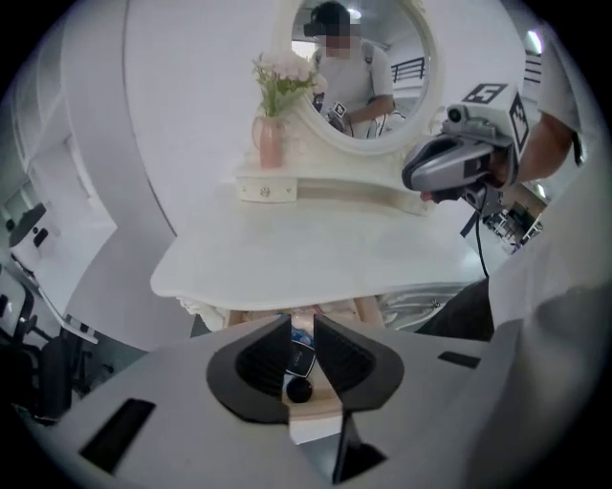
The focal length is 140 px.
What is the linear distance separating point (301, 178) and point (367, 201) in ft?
0.858

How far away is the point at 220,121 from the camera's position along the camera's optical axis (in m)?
0.336

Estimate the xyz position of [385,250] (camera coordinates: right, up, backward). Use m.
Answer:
(0.195, -0.016, -0.324)

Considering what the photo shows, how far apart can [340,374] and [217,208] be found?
453mm

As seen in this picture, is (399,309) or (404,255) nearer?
(404,255)

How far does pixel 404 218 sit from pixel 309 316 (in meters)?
0.441

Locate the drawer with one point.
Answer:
[323, 405]

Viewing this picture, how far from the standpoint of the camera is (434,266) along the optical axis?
0.299 m

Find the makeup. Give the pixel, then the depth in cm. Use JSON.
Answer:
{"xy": [299, 361], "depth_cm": 24.7}

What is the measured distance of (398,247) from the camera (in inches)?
13.25

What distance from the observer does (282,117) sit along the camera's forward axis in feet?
1.086

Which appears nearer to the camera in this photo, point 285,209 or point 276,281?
point 276,281

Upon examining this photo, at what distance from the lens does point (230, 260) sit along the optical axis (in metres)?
0.263

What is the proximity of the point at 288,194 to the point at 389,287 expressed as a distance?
0.348m

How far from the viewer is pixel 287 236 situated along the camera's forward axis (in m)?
0.324

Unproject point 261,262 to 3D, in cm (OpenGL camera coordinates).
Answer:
(-8.4, -3.5, -26.9)

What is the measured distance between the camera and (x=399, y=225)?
0.408 m

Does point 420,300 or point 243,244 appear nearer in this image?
point 243,244

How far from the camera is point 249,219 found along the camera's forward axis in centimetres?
35.4
